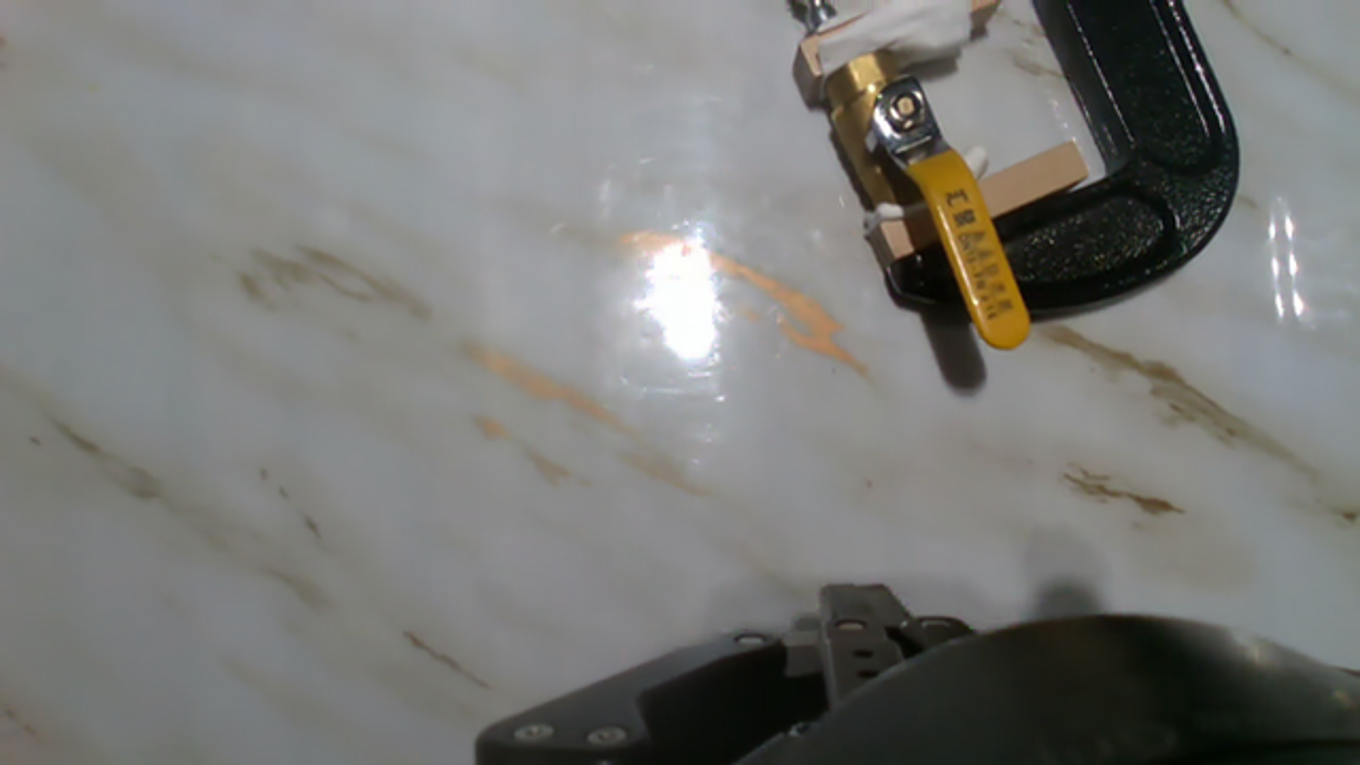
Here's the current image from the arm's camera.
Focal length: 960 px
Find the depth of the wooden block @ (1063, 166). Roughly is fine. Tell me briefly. Somewhere near 345 mm.
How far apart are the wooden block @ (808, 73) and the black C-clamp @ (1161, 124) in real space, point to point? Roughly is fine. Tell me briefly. approx 132 mm
